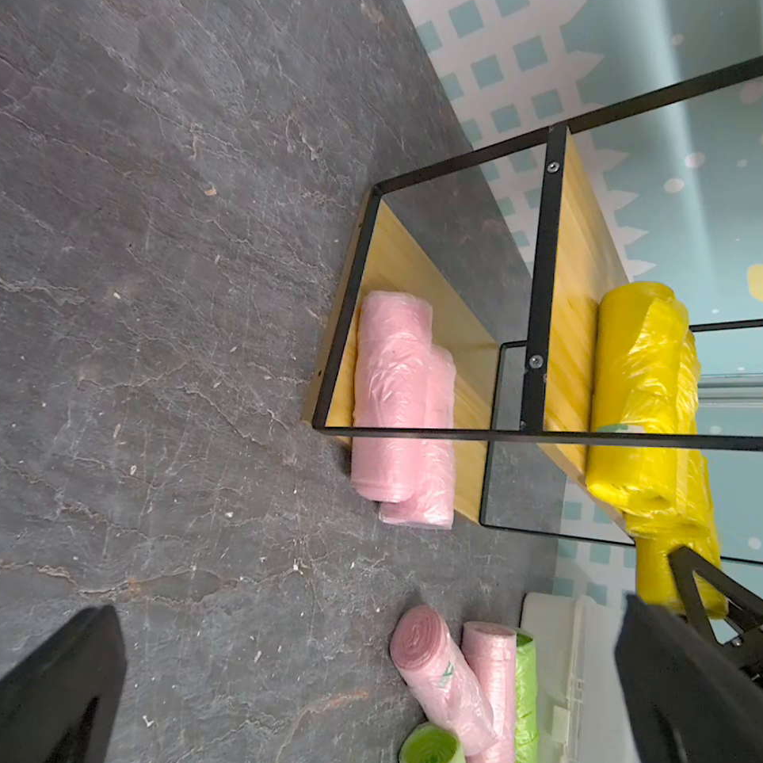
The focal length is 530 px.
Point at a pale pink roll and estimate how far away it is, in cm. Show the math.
Location: (427, 658)
Edges: (404, 615), (479, 751)
Apparent size = √((479 - 404)² + (751 - 615)²) = 155 px
Actual size ≈ 13.7 cm
Depth = focal length · actual size / apparent size = 530 · 13.7 / 155 = 46.8 cm
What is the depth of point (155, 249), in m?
0.299
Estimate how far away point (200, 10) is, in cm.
33.6
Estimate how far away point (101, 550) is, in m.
0.263
